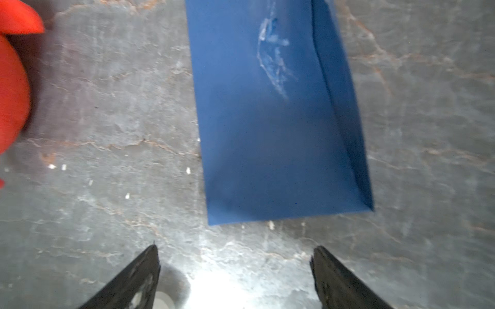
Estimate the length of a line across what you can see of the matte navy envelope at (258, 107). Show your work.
True size ≈ 11.3 cm
Endpoints: (197, 114), (355, 97)
Size in the image = sqrt((355 - 197)^2 + (114 - 97)^2) = 159 px
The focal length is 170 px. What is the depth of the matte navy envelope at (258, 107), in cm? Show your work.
Depth = focal length * true size / size in the image = 170 * 11.3 / 159 = 12.1 cm
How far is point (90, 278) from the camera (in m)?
0.15
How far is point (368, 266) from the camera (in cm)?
11.0
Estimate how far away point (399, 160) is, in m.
0.11
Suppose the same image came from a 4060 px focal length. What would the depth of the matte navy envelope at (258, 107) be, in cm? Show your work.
Depth = focal length * true size / size in the image = 4060 * 11.3 / 159 = 288.5 cm
